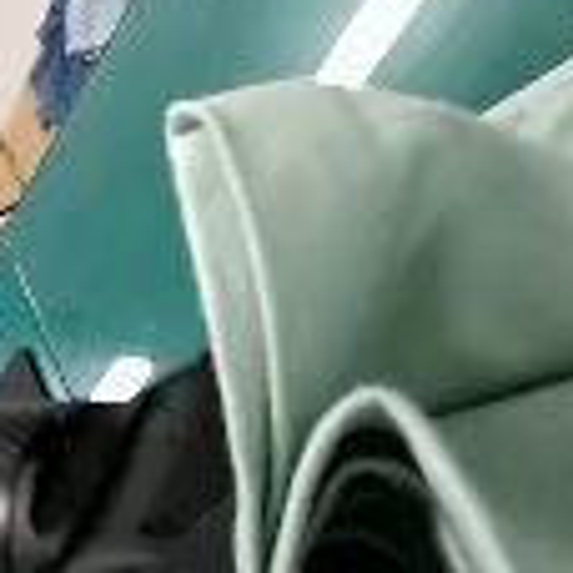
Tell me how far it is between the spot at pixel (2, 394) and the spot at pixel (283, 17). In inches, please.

11.8 inches

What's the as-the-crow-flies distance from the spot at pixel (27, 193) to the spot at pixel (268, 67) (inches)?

8.8 inches

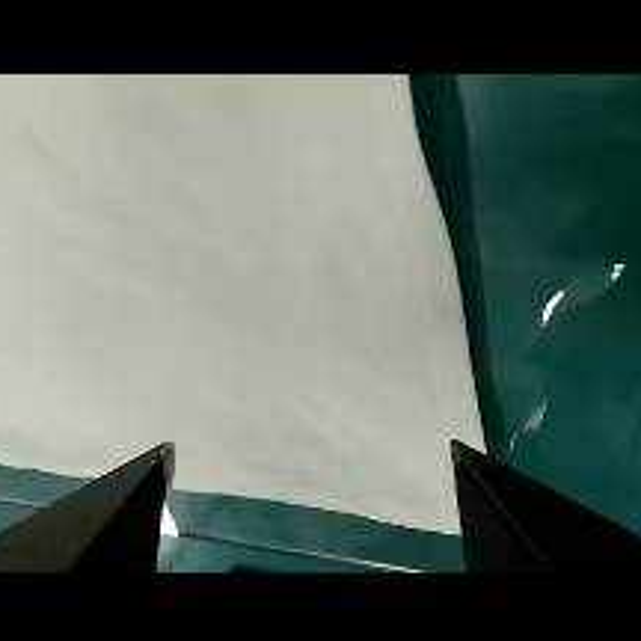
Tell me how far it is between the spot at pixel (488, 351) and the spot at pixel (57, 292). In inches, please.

6.9 inches

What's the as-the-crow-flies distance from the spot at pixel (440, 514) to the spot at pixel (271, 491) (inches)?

2.9 inches

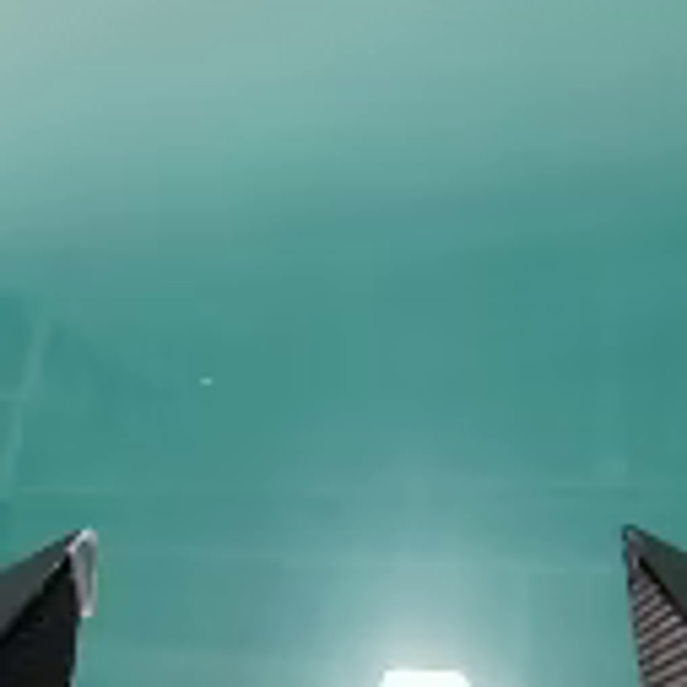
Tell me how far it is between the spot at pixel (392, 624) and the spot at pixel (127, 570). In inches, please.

4.4 inches

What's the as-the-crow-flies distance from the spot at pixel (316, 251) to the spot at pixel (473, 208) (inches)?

2.6 inches

